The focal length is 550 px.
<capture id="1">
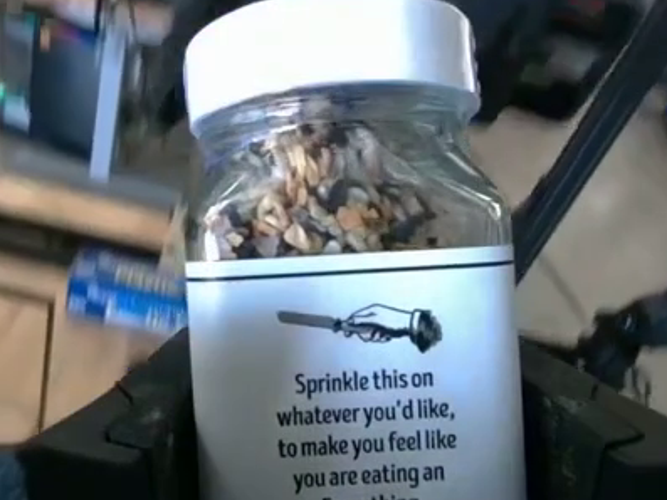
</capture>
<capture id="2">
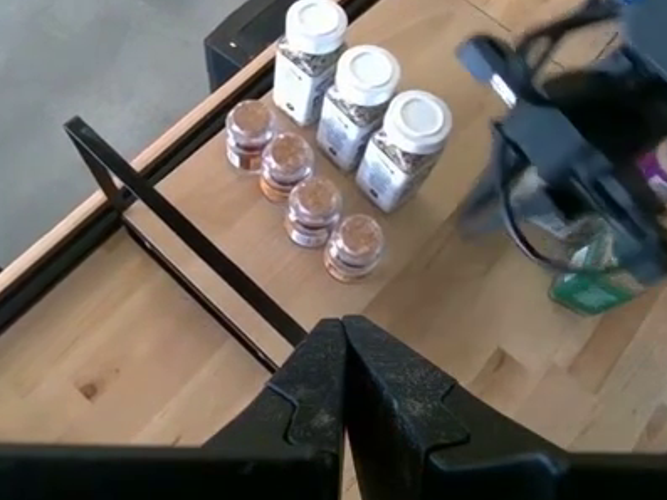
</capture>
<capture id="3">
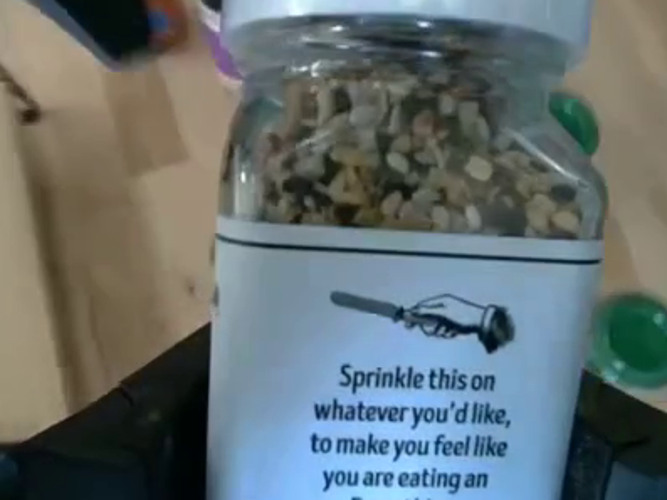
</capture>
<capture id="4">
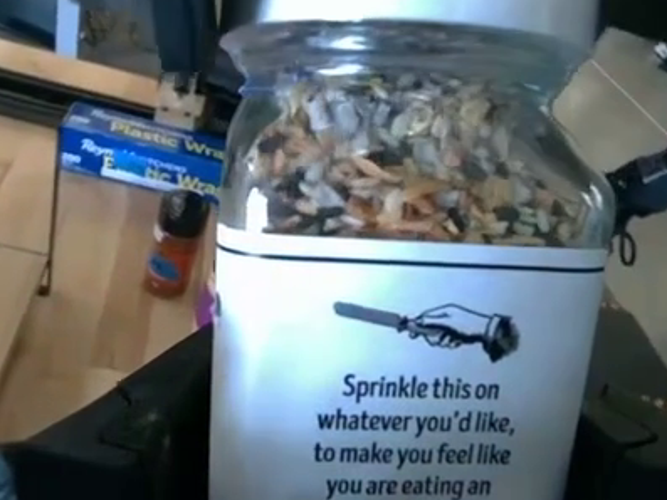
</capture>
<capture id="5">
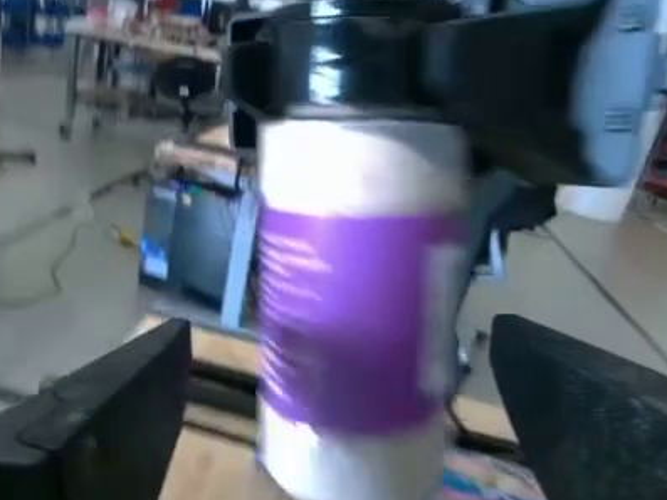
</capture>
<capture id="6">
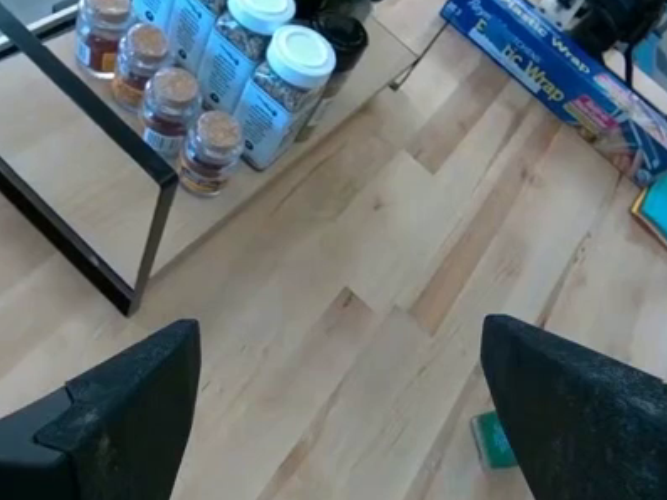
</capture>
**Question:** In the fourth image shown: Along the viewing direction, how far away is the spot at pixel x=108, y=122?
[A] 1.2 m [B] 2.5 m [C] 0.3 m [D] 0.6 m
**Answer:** D

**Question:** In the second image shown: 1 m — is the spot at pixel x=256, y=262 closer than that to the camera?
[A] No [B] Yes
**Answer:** B

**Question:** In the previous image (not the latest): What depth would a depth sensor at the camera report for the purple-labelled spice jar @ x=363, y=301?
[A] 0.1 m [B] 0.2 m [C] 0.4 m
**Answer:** A

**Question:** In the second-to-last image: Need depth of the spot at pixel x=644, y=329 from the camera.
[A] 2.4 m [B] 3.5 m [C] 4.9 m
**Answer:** B

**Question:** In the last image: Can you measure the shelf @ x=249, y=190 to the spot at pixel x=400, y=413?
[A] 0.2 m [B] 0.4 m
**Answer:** A

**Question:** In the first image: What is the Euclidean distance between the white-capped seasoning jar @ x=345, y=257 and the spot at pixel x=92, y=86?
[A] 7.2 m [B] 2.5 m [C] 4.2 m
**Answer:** B

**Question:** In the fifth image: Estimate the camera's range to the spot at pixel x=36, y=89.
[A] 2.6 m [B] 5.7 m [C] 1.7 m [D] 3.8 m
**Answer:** B

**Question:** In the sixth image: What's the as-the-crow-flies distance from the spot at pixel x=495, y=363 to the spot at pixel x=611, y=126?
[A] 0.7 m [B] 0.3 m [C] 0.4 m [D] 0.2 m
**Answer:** A

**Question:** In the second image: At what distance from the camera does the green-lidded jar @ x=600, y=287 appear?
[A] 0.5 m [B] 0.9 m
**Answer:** A

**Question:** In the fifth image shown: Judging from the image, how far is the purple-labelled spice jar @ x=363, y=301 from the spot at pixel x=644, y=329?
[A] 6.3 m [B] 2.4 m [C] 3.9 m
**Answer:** C

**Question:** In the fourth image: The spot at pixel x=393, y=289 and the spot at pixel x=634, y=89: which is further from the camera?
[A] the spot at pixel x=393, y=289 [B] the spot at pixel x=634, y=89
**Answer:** B

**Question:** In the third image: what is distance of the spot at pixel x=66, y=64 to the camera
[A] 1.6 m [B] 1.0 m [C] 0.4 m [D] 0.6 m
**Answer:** C

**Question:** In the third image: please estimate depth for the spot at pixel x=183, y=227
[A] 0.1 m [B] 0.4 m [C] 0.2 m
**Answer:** B

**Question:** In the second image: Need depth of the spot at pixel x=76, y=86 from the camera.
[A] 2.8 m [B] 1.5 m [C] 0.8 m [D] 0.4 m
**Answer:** B

